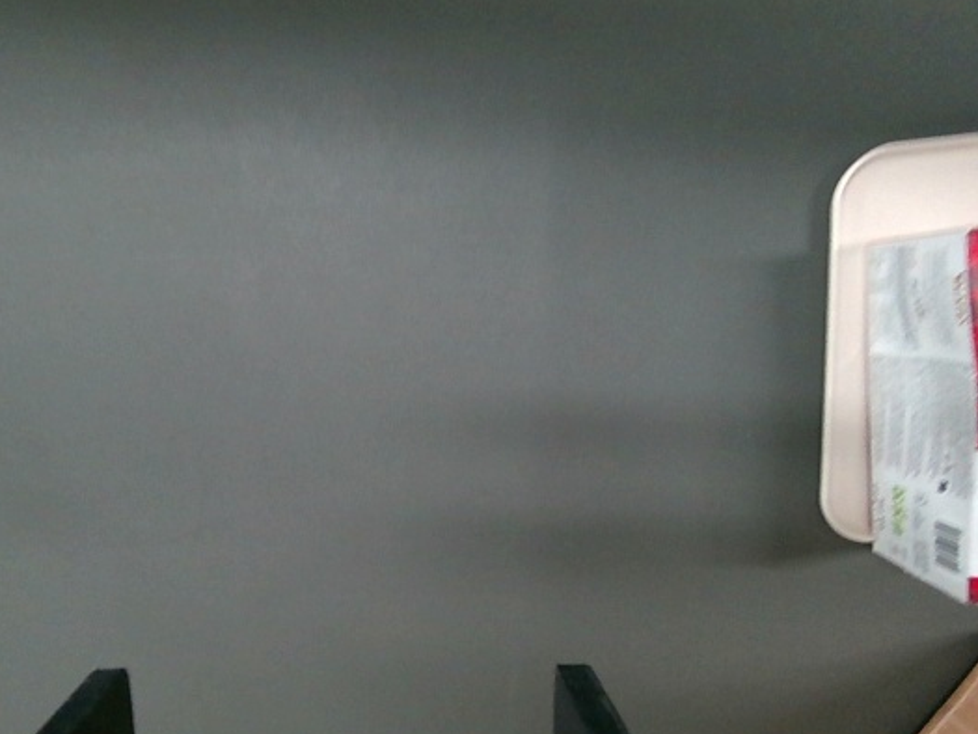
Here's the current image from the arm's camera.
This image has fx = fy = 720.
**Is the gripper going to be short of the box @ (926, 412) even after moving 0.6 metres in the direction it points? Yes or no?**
no

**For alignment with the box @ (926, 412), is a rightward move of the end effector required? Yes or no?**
yes

